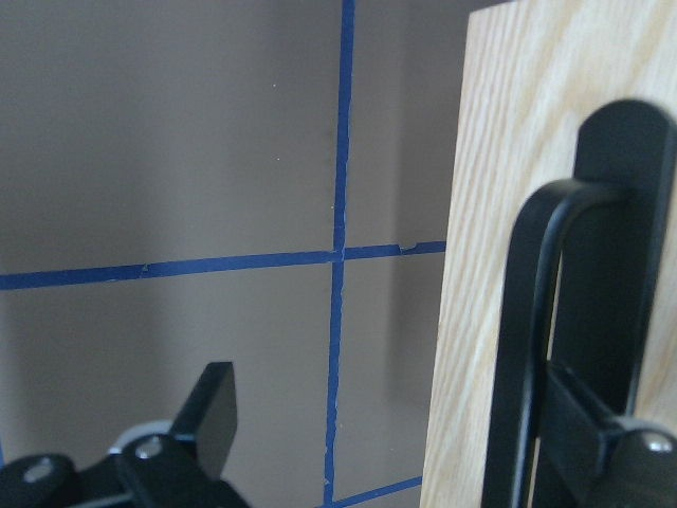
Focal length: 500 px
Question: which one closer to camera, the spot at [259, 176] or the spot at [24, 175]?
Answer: It's the spot at [24, 175].

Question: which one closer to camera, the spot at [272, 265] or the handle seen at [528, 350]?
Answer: It's the handle seen at [528, 350].

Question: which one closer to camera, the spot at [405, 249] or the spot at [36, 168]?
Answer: It's the spot at [36, 168].

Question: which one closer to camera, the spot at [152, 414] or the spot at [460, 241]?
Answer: It's the spot at [460, 241].

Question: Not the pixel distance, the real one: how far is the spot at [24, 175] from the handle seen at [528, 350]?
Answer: Roughly 291 millimeters.

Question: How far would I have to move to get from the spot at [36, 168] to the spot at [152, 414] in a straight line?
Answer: My estimate is 185 millimeters.

